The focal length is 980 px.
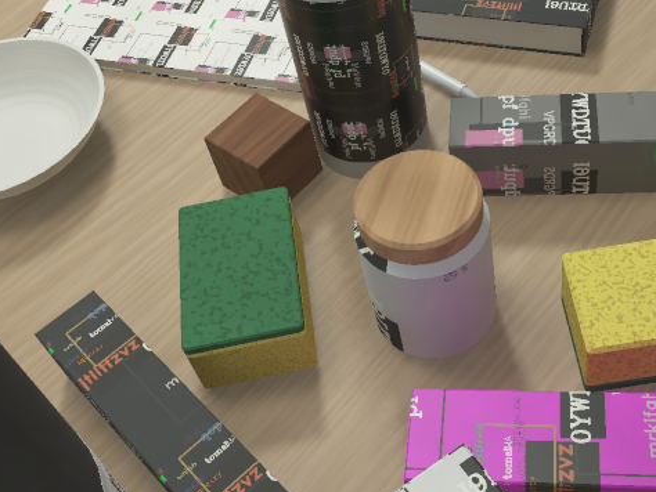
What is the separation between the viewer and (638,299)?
44.8 cm

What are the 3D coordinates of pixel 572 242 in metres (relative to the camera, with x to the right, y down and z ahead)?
(0.132, -0.002, 0.523)

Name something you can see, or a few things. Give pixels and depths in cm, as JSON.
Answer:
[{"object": "jar", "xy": [426, 252], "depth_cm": 42.2}, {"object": "box", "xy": [649, 471], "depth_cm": 35.3}]

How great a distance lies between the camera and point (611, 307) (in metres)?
0.448

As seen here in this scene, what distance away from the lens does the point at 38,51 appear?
65.6cm

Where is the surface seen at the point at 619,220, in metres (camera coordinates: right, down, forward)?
(0.160, -0.014, 0.526)

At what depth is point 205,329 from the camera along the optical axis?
482 mm

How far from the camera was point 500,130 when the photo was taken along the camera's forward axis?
0.522 meters

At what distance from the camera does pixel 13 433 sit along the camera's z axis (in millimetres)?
255

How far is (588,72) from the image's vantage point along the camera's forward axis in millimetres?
597

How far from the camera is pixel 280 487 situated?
42.2 centimetres
